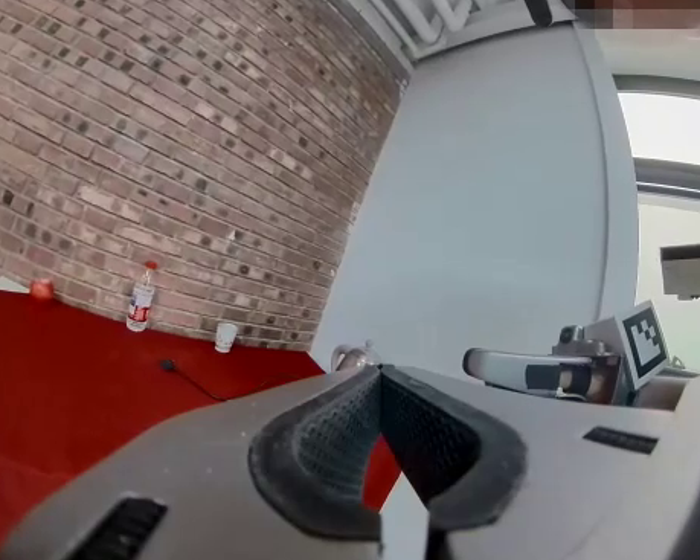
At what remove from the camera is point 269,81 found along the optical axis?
0.696 metres

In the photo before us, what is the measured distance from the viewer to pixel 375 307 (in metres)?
0.952

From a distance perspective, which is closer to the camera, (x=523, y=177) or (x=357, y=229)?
(x=523, y=177)

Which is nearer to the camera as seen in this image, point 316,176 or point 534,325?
point 534,325

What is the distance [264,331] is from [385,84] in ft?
4.806

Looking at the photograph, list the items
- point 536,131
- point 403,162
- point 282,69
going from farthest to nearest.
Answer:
point 403,162 > point 282,69 > point 536,131

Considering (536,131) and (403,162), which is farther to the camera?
(403,162)

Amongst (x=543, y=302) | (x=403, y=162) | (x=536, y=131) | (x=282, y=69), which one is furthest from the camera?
(x=403, y=162)

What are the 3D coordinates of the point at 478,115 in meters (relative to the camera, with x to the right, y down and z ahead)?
(0.579, -0.753, 0.797)

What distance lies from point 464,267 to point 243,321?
871 mm

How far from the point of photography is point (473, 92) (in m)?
0.833

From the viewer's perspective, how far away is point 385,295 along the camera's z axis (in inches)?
36.80

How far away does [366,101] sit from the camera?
1.006 metres

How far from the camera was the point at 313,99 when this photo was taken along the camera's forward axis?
32.77 inches

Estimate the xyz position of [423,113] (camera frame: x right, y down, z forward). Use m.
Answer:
(0.386, -0.905, 1.019)

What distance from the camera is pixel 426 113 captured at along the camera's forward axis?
100.3 cm

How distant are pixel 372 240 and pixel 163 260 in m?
0.831

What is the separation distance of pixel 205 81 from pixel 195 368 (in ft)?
3.050

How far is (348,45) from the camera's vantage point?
830mm

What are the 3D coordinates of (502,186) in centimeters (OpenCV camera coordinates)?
(55.5, -33.4, 68.8)

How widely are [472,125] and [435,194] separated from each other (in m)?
0.391

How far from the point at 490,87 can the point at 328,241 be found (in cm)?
113.1

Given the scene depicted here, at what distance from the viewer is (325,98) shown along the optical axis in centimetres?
86.5
